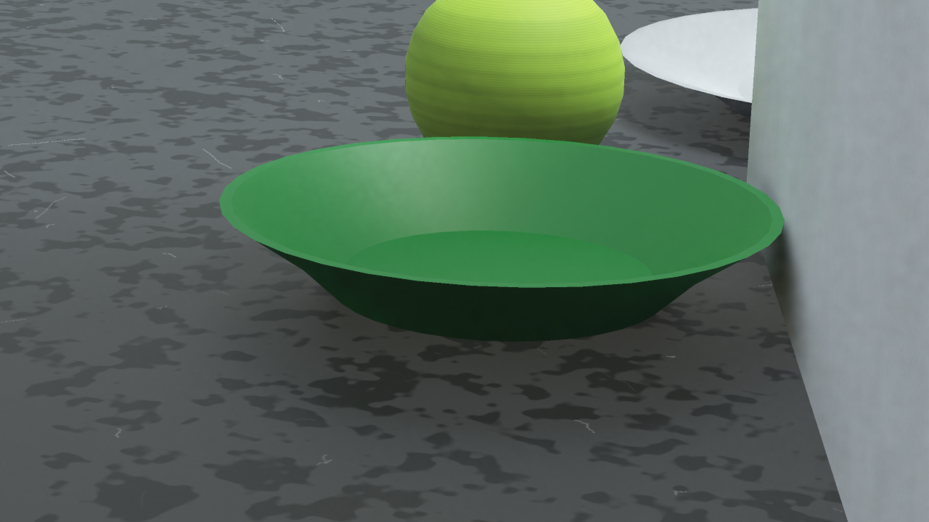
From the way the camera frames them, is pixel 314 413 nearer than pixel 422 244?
Yes

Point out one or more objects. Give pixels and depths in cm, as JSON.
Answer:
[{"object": "plate", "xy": [501, 231], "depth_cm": 64.8}]

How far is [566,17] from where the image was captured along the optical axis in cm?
69.1

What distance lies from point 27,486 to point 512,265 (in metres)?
0.178

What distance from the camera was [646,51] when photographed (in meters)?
0.827

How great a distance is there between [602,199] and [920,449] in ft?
0.874

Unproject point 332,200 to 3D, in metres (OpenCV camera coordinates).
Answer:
(-0.035, -0.016, 0.639)

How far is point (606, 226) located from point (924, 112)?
0.807 ft

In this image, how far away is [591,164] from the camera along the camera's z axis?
0.662 metres

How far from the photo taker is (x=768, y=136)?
647 millimetres

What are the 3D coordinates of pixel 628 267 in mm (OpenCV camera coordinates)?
(42, 2, 620)

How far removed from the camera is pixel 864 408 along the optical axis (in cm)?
45.5

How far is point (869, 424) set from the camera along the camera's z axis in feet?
1.473

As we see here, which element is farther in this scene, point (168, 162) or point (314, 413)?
point (168, 162)

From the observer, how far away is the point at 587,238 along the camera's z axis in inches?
25.29

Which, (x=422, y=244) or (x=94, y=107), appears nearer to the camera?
(x=422, y=244)

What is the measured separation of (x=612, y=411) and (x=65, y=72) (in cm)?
37.0

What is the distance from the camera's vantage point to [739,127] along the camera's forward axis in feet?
2.596
